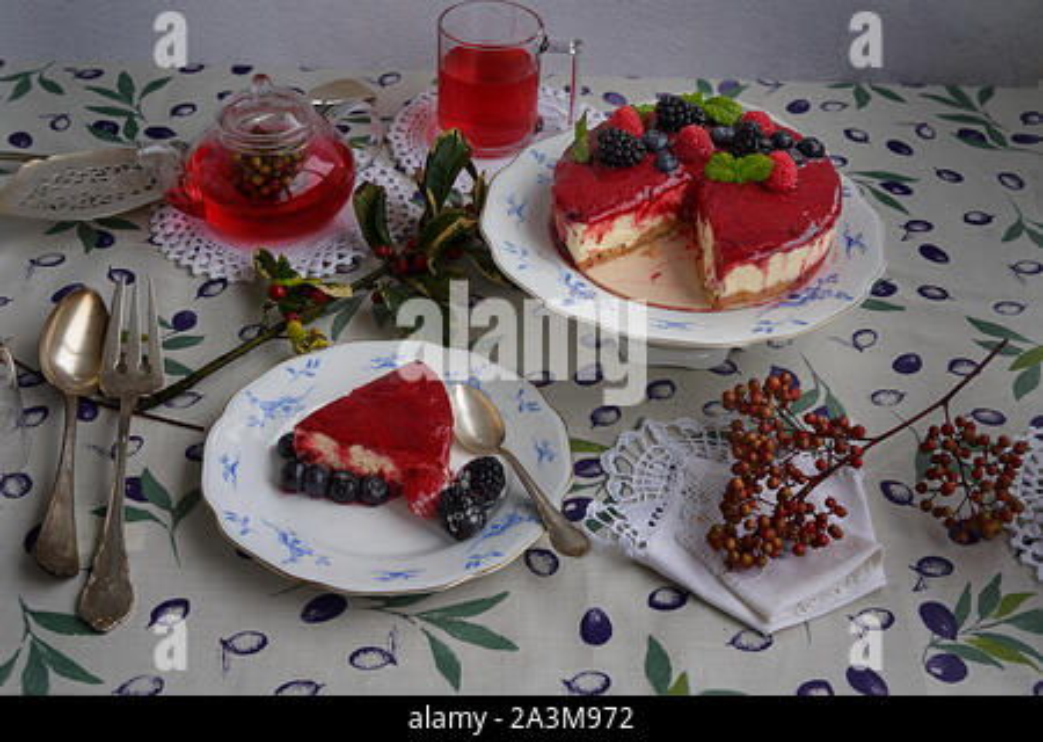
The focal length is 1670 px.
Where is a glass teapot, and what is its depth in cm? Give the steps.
Pixel: (272, 165)
Endpoints: (170, 202), (378, 124)
Span in pixels = √((378 - 170)² + (202 - 124)²) = 222 px
Real span ≈ 14.5 cm
Distance from the camera = focal length · real span / span in pixels = 1670 · 14.5 / 222 = 109.1 cm
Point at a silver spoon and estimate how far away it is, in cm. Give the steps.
Pixel: (73, 381)
Endpoints: (56, 576), (82, 288)
Span in pixels = √((82 - 56)² + (576 - 288)²) = 289 px
Real span ≈ 17.1 cm
Distance from the camera = focal length · real span / span in pixels = 1670 · 17.1 / 289 = 98.8 cm
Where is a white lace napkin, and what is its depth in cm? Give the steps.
Pixel: (682, 518)
Endpoints: (601, 462), (865, 594)
Span in pixels = √((865 - 601)² + (594 - 462)²) = 295 px
Real span ≈ 16.4 cm
Distance from the camera = focal length · real span / span in pixels = 1670 · 16.4 / 295 = 92.8 cm
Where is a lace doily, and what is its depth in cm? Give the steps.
Pixel: (300, 251)
Endpoints: (163, 253), (420, 212)
Span in pixels = √((420 - 163)² + (253 - 212)²) = 260 px
Real span ≈ 17.2 cm
Distance from the camera = focal length · real span / span in pixels = 1670 · 17.2 / 260 = 110.5 cm
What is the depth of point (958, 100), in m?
1.280
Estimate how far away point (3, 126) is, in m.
1.194
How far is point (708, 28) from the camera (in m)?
1.268
